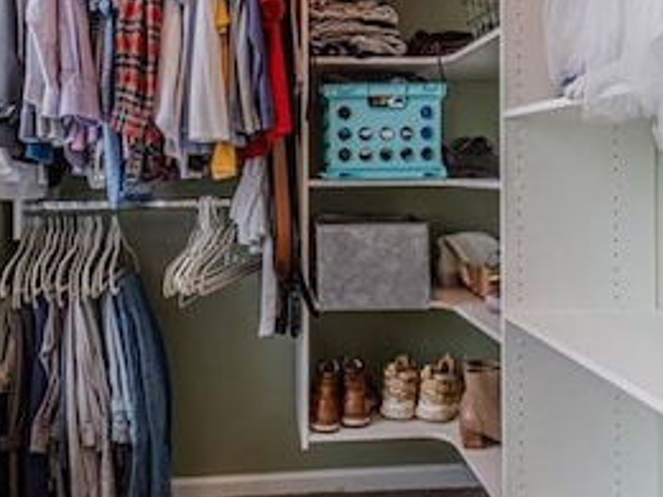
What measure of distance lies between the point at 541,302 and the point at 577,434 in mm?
323

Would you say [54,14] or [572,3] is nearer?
[572,3]

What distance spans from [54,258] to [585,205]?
4.53 feet

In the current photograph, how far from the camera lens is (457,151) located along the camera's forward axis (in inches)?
85.8

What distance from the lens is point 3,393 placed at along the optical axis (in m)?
1.73

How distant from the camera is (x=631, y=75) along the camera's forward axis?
36.5 inches

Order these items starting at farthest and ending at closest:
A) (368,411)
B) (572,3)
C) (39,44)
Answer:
(368,411) > (39,44) > (572,3)

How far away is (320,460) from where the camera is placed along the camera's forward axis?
2.42m

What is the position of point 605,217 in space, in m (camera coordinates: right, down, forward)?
(0.64, -0.08, 1.61)

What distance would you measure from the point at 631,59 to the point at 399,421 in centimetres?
143

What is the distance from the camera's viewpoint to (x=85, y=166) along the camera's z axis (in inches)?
67.3

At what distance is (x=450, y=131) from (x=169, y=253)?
3.45 feet

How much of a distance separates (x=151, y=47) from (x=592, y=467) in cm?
144

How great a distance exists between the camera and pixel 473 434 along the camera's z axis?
77.6 inches

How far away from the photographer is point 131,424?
181cm

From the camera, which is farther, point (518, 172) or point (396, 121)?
point (396, 121)

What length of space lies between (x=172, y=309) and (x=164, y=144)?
0.78 metres

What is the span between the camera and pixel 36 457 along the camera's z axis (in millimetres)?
1765

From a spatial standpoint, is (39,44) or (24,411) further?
(24,411)

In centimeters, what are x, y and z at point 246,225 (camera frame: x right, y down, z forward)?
(-24, -7, 186)

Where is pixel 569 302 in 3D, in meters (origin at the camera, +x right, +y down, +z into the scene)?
(0.55, 0.11, 1.61)

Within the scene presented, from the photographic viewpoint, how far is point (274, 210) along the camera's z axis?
184cm

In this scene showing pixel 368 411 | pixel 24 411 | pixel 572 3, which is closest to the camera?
pixel 572 3
